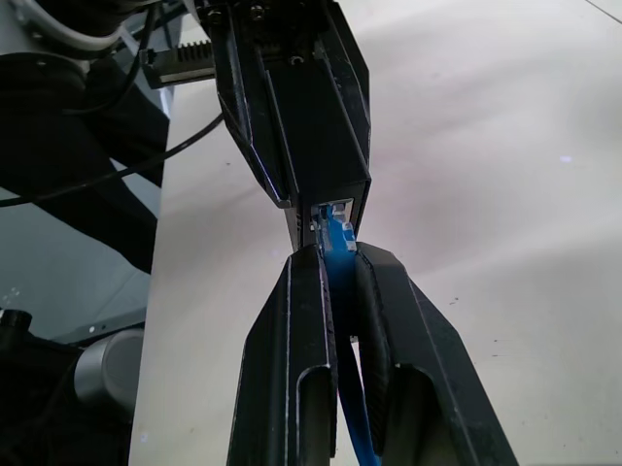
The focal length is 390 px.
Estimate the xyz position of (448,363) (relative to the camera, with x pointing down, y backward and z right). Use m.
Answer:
(0.021, -0.061, 0.023)

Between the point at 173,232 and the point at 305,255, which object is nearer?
the point at 305,255

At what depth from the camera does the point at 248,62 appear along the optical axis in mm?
108

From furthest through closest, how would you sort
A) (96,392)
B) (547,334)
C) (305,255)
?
(96,392)
(547,334)
(305,255)

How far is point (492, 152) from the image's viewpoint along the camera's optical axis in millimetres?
239

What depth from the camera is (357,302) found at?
83 millimetres

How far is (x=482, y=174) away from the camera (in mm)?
232

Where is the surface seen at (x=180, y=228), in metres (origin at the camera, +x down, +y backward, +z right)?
(-0.003, -0.289, -0.095)

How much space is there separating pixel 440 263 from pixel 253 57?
0.15 meters

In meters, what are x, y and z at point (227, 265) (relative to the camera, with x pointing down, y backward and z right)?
(0.022, -0.251, -0.051)

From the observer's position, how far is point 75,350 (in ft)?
1.42

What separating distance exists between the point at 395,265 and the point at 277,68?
64 millimetres

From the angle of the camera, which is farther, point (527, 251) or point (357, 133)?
point (527, 251)

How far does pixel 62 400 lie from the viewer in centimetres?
37.2

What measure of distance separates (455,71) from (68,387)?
0.46 meters

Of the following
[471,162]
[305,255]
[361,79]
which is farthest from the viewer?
[471,162]

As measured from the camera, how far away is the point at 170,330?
0.774 feet

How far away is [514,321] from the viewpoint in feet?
0.59

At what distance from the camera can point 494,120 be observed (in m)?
0.25

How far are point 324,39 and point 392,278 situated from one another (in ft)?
0.26

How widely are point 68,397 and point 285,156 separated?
0.40 meters

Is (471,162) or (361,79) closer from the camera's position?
(361,79)
